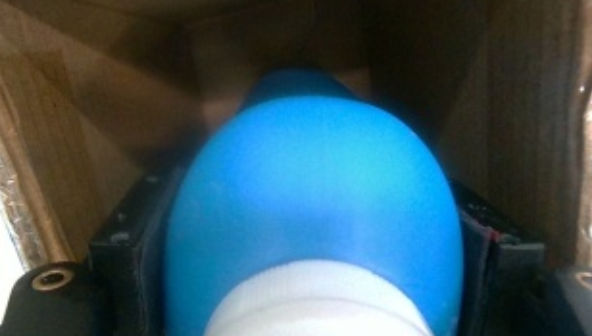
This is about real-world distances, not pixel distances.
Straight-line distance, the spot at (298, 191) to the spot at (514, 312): 43 mm.
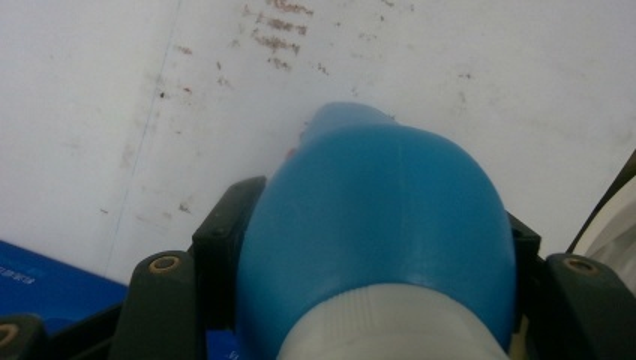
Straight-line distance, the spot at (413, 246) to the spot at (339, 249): 14 mm.
